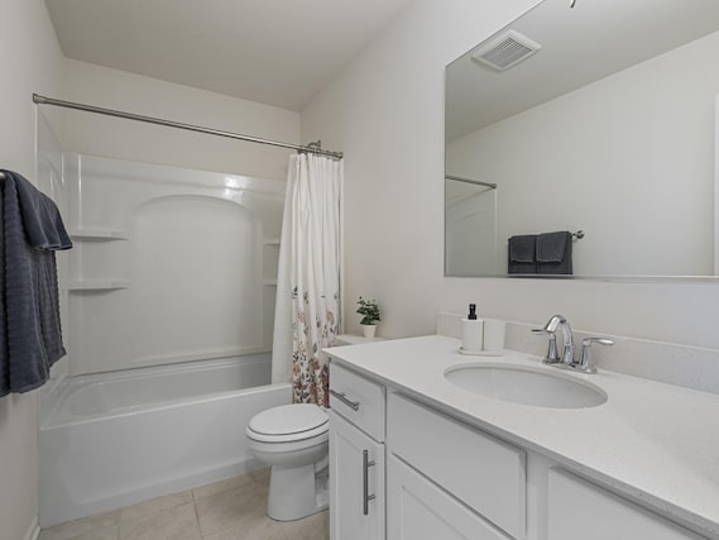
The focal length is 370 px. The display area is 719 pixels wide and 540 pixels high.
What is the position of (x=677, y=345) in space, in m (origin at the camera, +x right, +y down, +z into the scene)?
(0.78, 0.18, 0.87)

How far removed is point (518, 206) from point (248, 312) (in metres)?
2.22

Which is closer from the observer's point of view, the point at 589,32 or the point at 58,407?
the point at 589,32

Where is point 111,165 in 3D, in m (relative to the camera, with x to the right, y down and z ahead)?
(-1.58, -0.67, 2.44)

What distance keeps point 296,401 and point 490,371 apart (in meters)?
1.40

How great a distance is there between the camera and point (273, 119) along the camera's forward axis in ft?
10.3

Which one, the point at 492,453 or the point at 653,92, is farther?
the point at 653,92

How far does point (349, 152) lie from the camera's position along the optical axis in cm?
239

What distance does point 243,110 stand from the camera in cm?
301

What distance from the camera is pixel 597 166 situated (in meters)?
1.09

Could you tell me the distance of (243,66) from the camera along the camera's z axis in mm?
2498

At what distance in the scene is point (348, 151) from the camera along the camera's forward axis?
7.90 ft

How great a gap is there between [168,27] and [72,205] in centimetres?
120

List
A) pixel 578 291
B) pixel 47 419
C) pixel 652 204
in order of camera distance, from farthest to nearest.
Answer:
pixel 47 419 > pixel 578 291 > pixel 652 204

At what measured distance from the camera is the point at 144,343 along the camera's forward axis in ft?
8.40

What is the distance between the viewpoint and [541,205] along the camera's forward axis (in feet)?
4.09

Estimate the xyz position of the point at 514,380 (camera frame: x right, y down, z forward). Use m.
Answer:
(0.47, 0.33, 1.10)

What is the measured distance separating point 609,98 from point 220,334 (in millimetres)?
2678

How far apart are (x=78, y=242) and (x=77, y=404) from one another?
0.97 m

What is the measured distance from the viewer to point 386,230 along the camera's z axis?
79.8 inches

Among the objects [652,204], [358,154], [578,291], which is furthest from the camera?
[358,154]

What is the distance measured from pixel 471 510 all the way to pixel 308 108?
299 cm

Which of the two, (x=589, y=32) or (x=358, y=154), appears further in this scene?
(x=358, y=154)
